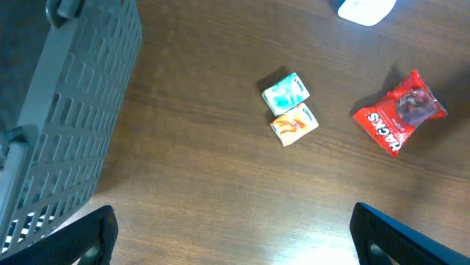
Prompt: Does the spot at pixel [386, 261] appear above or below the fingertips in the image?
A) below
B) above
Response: A

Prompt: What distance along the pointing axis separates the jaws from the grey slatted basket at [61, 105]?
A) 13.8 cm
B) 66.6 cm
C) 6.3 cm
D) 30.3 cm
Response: A

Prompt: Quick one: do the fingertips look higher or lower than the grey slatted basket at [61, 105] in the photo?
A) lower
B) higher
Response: A

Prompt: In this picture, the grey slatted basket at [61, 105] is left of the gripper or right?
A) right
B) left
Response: B

